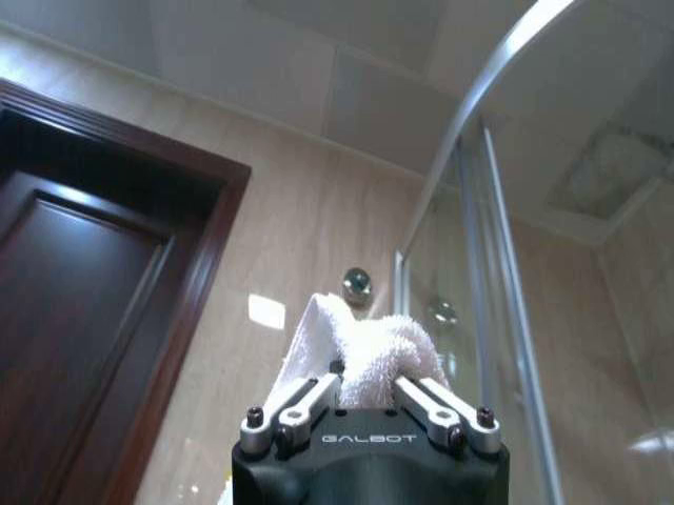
Give me the depth of pixel column 516, row 330.
Depth: 48.7cm.
Hey, which is nearer the camera, pixel column 533, row 205 or pixel column 508, row 47?
It's pixel column 508, row 47.
What's the length of the vector from pixel column 99, row 423 to pixel column 508, row 47?
The distance is about 108.1cm.
Estimate the extra distance from the camera to pixel column 203, row 32 compared with pixel column 300, row 288.
Roughly 15.7cm.
Need depth of pixel column 233, row 278 from the camera.
Its depth is about 93.5cm.
